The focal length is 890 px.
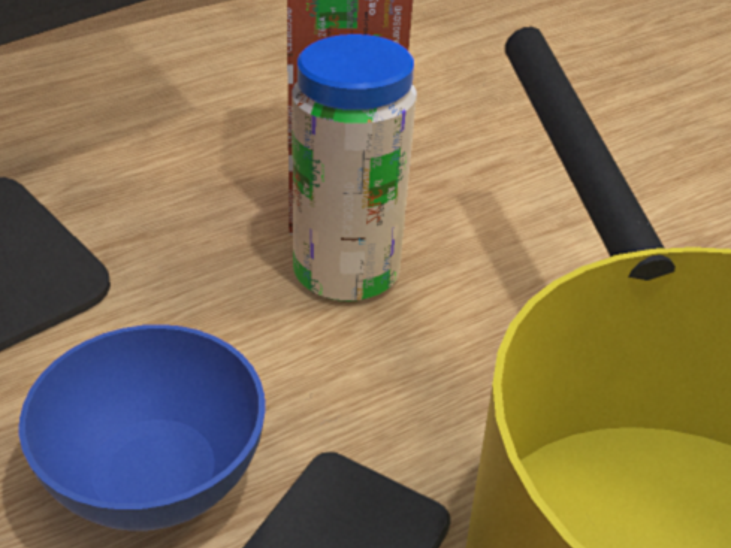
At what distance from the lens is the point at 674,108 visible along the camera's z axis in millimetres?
742

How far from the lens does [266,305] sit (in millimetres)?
536

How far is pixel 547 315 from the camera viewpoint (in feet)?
1.274

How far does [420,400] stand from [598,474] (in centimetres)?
9.5

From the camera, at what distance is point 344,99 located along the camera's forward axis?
453 millimetres

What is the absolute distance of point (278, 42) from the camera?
0.819 m

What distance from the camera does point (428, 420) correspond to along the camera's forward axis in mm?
472

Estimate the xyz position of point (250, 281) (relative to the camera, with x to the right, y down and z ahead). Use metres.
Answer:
(-0.072, 0.005, 0.552)

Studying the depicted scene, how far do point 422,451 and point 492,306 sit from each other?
123 millimetres

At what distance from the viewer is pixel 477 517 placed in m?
0.363

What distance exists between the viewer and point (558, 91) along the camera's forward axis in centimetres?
47.1

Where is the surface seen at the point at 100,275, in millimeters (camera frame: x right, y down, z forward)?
(-163, 1, 534)

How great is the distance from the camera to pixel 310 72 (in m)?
0.457

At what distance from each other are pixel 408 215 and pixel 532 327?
0.244m

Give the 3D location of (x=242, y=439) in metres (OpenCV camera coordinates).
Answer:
(-0.060, 0.081, 0.426)
